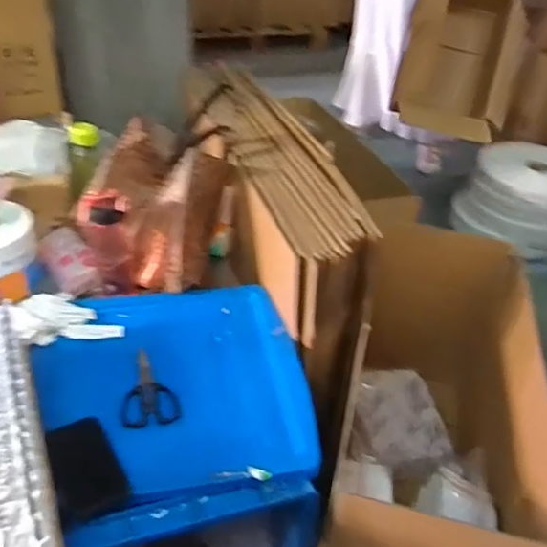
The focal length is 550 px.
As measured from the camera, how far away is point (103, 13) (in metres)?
1.661

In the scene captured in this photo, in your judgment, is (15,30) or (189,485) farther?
(15,30)

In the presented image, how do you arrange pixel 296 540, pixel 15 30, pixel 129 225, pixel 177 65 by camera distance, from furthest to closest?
pixel 177 65 → pixel 15 30 → pixel 129 225 → pixel 296 540

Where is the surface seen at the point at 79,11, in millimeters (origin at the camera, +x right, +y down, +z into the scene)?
(-569, -759, 1656)

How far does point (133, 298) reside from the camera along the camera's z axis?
1.060 metres

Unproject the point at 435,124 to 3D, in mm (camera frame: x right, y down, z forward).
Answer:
(547, -496, 1916)

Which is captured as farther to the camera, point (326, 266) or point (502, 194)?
point (502, 194)

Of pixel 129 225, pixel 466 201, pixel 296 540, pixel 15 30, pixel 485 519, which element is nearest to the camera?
pixel 296 540

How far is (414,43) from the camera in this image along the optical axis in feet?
6.343

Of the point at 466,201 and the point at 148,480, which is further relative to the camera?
the point at 466,201

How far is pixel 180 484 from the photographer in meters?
0.727

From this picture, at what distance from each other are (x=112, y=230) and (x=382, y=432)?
73.1cm

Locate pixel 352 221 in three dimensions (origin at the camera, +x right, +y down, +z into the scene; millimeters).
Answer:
(137, -88, 978)

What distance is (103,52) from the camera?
1714 millimetres

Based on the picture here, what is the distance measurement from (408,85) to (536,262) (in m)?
0.759

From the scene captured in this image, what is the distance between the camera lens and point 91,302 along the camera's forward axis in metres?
1.032

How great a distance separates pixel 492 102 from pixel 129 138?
1431 mm

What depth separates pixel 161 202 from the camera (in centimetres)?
104.1

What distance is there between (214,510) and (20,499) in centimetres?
26.1

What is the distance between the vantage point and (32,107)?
1.504 m

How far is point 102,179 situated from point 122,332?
318 millimetres

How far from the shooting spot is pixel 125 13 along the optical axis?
65.41 inches

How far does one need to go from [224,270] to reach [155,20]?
0.926 meters
